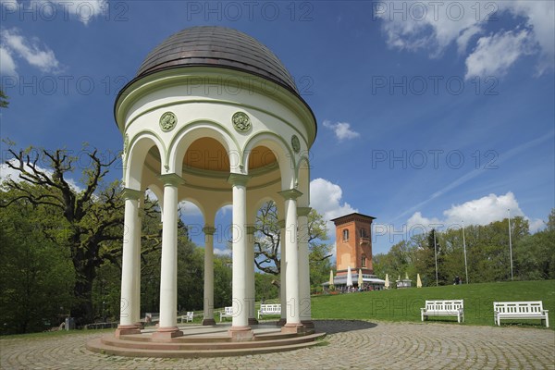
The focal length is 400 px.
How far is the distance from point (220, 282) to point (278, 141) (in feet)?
144

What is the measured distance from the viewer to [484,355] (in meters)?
9.28

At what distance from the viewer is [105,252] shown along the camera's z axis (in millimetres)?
24438

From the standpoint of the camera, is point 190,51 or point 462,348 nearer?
point 462,348

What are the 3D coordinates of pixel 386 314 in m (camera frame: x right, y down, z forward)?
(6.29, 7.47, 23.20)

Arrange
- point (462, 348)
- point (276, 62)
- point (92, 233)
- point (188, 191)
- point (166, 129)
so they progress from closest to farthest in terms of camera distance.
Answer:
point (462, 348)
point (166, 129)
point (276, 62)
point (188, 191)
point (92, 233)

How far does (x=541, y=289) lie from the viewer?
27.7 m

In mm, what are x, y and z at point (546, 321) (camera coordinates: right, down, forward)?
(10314, 5237, 15391)

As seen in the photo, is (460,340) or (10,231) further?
(10,231)

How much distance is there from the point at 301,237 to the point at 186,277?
33.2 m

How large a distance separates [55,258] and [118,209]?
17.2ft

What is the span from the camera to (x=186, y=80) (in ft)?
40.2

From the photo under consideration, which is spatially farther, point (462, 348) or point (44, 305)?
point (44, 305)

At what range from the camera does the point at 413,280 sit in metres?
67.6

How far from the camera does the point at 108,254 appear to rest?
24.6 metres

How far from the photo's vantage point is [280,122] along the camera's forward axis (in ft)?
44.3

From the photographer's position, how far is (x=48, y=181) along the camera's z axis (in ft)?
76.5

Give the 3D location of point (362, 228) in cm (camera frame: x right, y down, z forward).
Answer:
(1238, 643, 5866)

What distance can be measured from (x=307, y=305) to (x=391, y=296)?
1949 cm

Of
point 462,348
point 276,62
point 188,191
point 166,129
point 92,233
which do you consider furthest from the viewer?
point 92,233

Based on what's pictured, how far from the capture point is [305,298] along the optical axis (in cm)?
1451

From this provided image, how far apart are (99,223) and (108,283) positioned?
46.2 feet

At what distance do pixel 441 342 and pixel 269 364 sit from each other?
5603 mm
